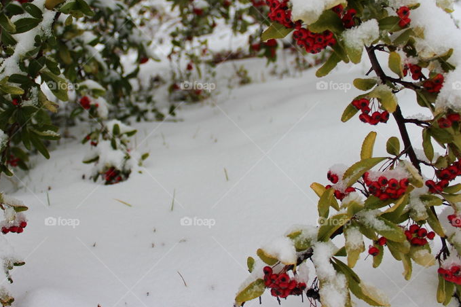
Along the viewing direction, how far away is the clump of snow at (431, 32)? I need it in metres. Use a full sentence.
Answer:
The estimated depth of the clump of snow at (431, 32) from the camera is 0.41 m.
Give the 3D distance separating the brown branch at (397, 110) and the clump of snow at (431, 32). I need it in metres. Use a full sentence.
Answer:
The straight-line distance between the brown branch at (397, 110) and the clump of snow at (431, 32) is 0.07 m.
